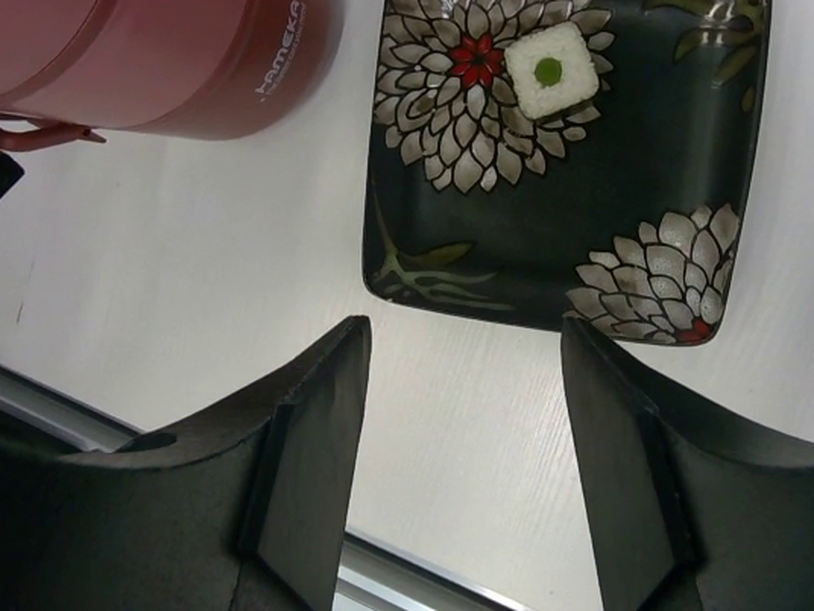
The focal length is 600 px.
I'm wondering whether the small white square at 550,67 is less wide than 0.77 inches.
no

Measure how far the black flower-patterned plate at 597,212 and the small white square at 550,67 are from each other. [inches] Round it. Answer in a sentence.
As the crow flies, the black flower-patterned plate at 597,212 to the small white square at 550,67 is 3 inches.

